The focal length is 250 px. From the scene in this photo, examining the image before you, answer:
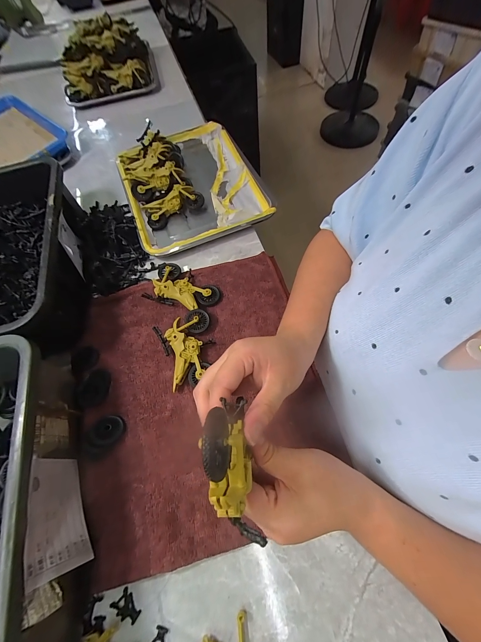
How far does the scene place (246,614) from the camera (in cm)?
22.9

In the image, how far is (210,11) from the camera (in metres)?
1.285

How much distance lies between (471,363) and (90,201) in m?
0.684

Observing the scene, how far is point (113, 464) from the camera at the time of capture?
1.004 feet

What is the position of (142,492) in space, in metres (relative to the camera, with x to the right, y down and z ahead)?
(-0.115, 0.204, 0.285)

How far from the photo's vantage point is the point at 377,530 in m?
0.168

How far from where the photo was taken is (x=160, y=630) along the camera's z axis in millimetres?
231

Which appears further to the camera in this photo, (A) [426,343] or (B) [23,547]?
(B) [23,547]

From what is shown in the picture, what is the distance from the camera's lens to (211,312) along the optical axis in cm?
39.2

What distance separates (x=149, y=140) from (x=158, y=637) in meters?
0.782

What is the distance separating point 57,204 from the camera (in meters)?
0.426

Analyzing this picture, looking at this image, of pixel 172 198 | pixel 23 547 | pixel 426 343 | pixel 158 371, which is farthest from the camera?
pixel 172 198

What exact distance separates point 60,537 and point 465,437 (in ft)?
1.205

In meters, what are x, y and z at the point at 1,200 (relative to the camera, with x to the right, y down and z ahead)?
(-0.453, -0.226, 0.507)

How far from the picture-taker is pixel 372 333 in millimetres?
212

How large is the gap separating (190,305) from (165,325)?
0.165 ft

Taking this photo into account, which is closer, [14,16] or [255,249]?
[255,249]

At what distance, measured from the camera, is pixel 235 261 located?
0.439 meters

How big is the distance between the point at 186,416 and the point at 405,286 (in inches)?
11.22

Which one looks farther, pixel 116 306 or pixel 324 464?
pixel 116 306

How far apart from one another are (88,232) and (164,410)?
358 mm

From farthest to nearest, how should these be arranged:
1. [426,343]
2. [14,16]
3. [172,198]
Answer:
[14,16]
[172,198]
[426,343]

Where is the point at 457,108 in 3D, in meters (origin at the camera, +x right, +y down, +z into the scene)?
(0.154, -0.149, 0.178)
